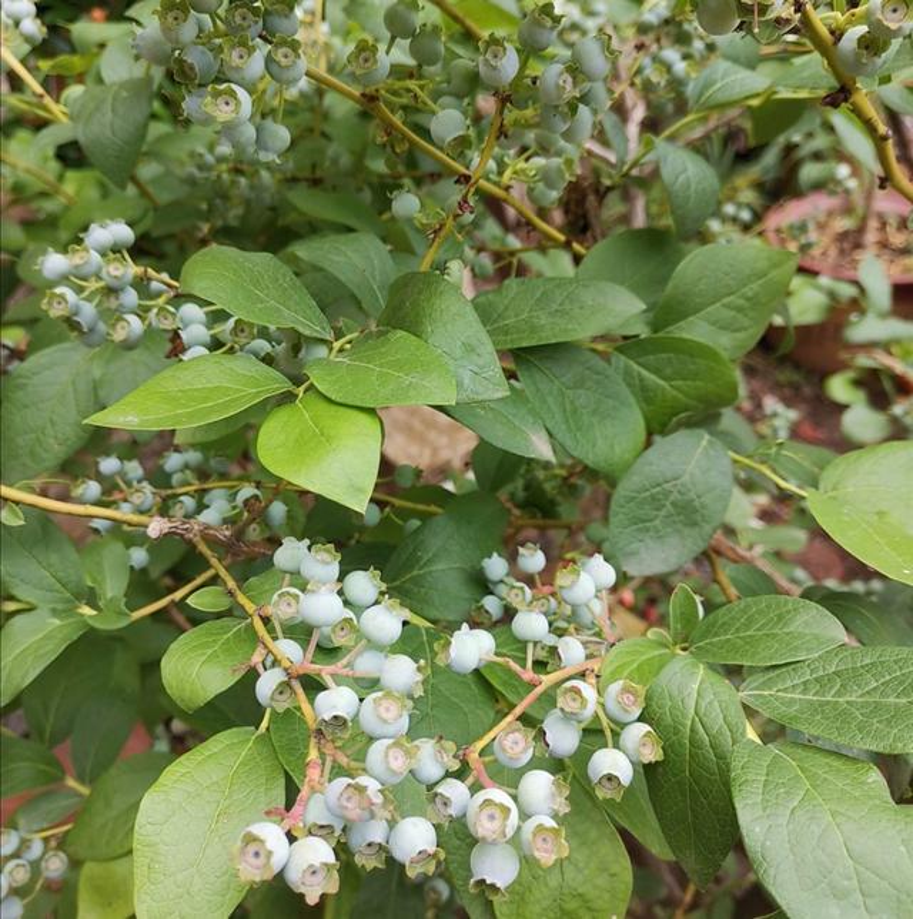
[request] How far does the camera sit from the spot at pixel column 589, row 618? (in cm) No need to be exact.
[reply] 27 cm.
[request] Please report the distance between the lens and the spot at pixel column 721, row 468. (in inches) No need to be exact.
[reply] 12 in.
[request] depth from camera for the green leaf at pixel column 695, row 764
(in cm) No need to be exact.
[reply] 24 cm.
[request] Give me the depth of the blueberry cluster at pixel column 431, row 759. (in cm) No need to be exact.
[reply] 22 cm.
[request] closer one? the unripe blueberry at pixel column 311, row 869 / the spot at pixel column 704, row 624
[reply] The unripe blueberry at pixel column 311, row 869.
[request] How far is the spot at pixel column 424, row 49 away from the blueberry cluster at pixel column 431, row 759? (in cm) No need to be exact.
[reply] 17 cm.
